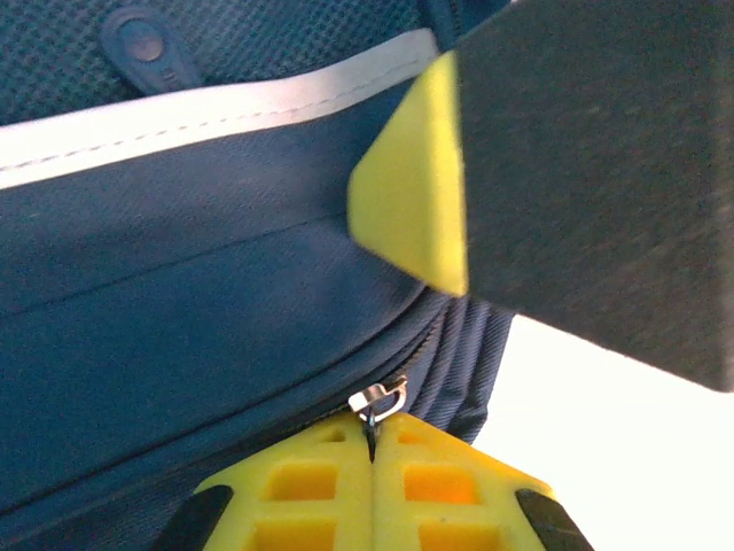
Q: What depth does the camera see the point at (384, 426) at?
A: Roughly 84 millimetres.
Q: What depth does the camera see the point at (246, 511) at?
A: Roughly 59 millimetres.
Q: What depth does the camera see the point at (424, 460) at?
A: Roughly 71 millimetres.
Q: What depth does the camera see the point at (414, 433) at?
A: Roughly 81 millimetres.
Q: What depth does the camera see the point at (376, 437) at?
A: Roughly 79 millimetres.
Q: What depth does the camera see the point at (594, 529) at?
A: Roughly 205 millimetres.
